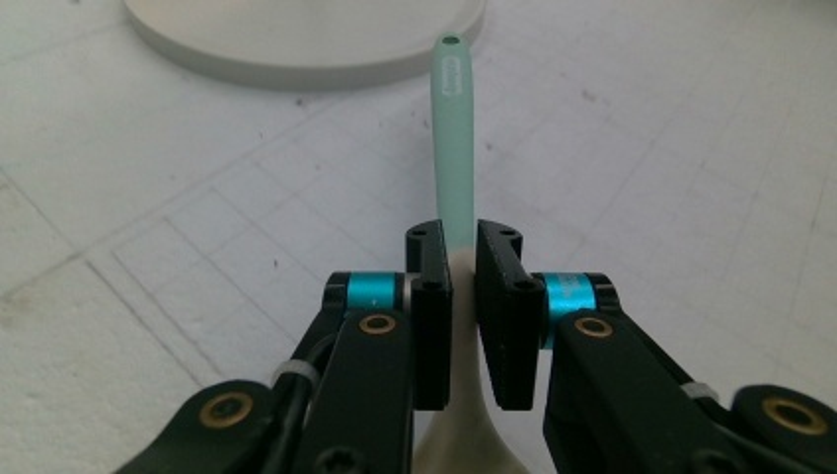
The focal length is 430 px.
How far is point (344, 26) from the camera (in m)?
0.221
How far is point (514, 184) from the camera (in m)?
0.178
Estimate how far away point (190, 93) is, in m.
0.193
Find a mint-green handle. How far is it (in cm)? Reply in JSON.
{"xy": [451, 81], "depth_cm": 14.3}
